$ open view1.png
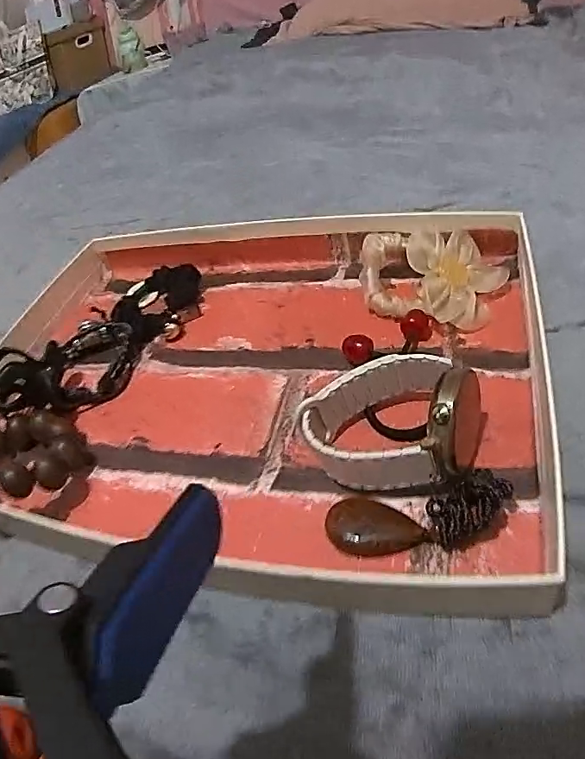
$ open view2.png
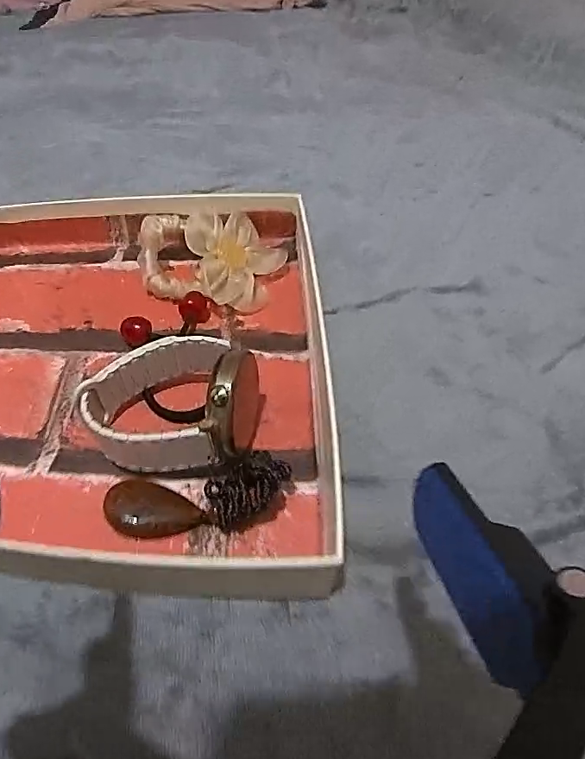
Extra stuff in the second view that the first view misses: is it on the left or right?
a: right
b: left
a: right
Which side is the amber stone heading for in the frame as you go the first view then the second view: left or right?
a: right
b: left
b: left
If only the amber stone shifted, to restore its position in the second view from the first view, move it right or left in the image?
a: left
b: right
a: left
